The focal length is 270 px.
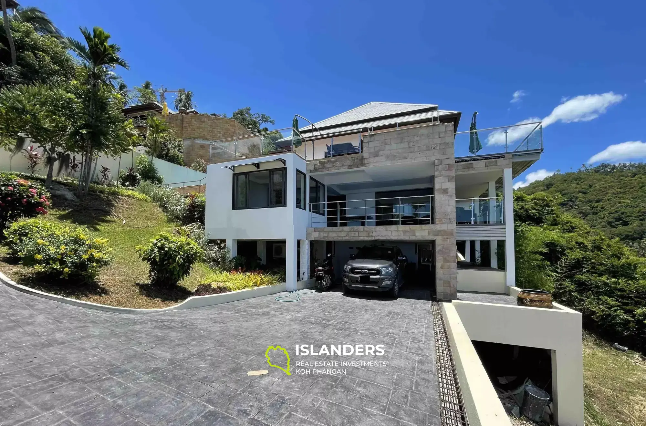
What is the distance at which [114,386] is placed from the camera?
307 cm

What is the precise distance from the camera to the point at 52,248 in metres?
5.96

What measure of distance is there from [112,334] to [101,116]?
12007 mm

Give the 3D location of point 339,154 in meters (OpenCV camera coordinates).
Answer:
(0.73, -2.53, 11.75)

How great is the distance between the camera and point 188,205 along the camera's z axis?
1429 centimetres

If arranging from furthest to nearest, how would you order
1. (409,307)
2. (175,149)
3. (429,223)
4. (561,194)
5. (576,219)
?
(561,194)
(175,149)
(576,219)
(429,223)
(409,307)

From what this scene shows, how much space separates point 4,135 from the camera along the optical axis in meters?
11.8

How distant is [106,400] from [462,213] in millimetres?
11829

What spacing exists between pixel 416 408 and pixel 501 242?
1230 centimetres

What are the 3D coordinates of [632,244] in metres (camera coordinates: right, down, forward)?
(29.09, 2.98, 25.53)

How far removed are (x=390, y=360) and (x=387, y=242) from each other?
408 inches

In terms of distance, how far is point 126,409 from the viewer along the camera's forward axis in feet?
8.84

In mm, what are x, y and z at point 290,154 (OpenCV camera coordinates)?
(-1250, -2275, 10562)

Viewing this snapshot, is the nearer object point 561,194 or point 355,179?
point 355,179

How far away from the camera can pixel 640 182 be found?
33531mm

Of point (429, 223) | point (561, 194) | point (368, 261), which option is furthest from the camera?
point (561, 194)

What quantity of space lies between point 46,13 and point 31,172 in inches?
879

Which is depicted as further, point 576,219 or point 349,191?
point 576,219

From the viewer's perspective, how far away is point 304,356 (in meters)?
4.30

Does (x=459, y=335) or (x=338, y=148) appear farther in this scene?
(x=338, y=148)

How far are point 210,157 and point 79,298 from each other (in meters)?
7.63

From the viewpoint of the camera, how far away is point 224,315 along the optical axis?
21.6 ft

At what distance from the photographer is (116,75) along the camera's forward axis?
1267 centimetres
